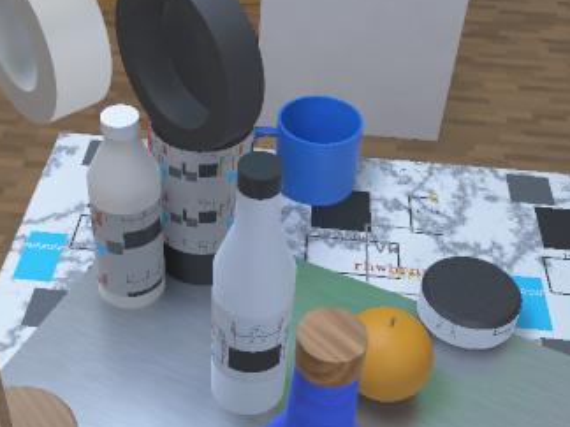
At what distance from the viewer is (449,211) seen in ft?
2.931

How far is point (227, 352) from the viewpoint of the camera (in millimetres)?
650

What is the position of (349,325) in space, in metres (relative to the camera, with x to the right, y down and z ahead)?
(0.027, 0.048, 0.373)

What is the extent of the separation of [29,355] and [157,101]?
319 millimetres

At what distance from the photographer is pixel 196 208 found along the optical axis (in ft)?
2.394

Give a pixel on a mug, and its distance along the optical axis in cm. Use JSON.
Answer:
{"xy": [314, 162], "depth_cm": 84.9}

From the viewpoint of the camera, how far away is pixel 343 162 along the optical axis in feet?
2.816

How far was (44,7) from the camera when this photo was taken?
236 millimetres

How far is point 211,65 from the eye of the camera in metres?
0.438

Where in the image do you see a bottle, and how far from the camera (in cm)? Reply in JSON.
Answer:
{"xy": [125, 213], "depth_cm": 69.0}

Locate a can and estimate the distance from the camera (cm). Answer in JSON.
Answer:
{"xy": [468, 303], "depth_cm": 75.3}

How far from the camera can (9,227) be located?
1.746m

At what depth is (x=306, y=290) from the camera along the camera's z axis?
0.798m

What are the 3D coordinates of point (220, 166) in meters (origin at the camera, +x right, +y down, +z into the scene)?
(-0.052, -0.039, 0.704)
